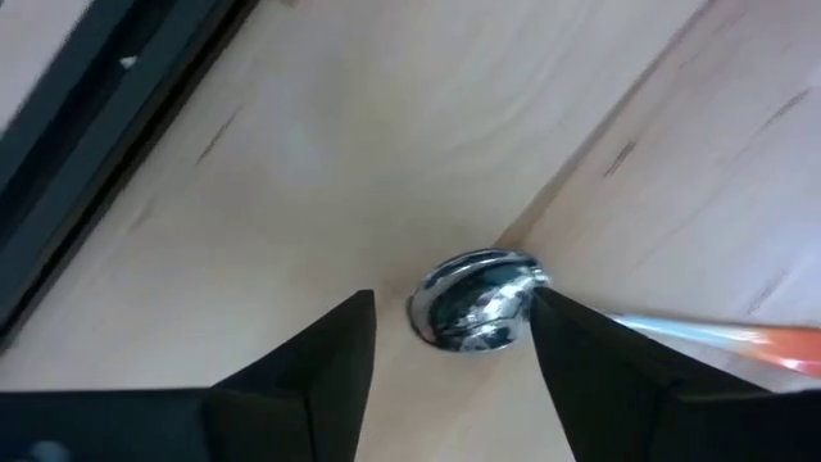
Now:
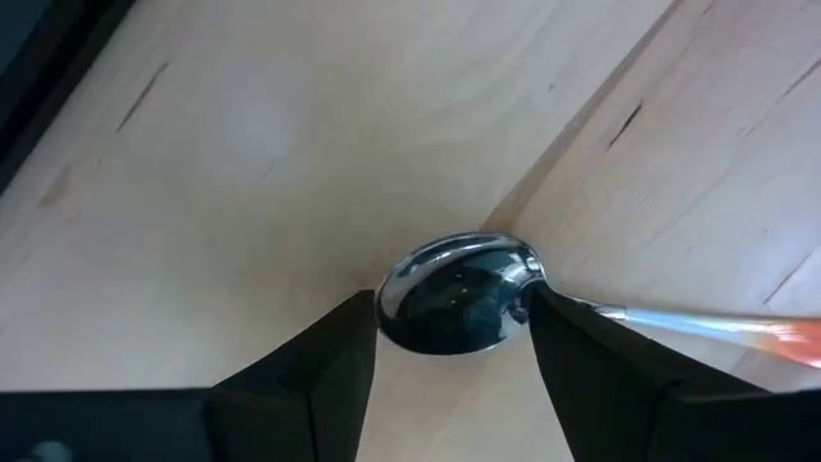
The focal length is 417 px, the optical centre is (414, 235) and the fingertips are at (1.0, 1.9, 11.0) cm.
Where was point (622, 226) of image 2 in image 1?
[621, 242]
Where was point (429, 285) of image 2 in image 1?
[451, 295]
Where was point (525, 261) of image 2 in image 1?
[532, 272]
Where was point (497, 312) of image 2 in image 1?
[506, 317]
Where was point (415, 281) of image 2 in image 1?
[439, 291]
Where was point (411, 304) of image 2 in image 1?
[437, 312]
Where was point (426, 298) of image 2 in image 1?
[449, 306]
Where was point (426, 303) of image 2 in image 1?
[449, 311]
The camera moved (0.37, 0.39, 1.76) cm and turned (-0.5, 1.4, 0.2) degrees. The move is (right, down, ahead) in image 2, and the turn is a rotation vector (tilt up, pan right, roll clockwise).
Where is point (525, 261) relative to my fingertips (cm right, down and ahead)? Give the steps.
Same point in image 1: (532, 272)
Lens distortion: small
Without the rotation = (532, 272) rotated by (0.5, -1.4, -0.2) degrees = (521, 268)
Shift in y = 268 - 261 = 7 px, too small to triangulate
Estimated depth: about 10.6 cm
Right of the camera = (x - centre x) * depth / focal length = (525 - 414) * 10.6 / 417 = 2.8 cm
Down from the camera = (y - centre y) * depth / focal length = (261 - 235) * 10.6 / 417 = 0.7 cm
Offset = (right, down, depth) - fingertips = (2.8, 0.7, 10.6) - (1.0, 1.9, 11.0) = (1.8, -1.2, -0.4) cm
Between the fingers? maybe
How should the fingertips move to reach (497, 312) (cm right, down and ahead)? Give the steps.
Same point in image 1: (506, 317)
Lens distortion: small
Without the rotation = (506, 317) rotated by (0.5, -1.4, -0.2) degrees = (496, 313)
Shift in x = 496 - 497 = -1 px, too small to triangulate
Estimated depth: about 10.6 cm
Right of the camera = (x - centre x) * depth / focal length = (497 - 414) * 10.6 / 417 = 2.1 cm
Down from the camera = (y - centre y) * depth / focal length = (312 - 235) * 10.6 / 417 = 2.0 cm
Offset = (right, down, depth) - fingertips = (2.1, 2.0, 10.6) - (1.0, 1.9, 11.0) = (1.1, 0.1, -0.4) cm
Between the fingers? yes
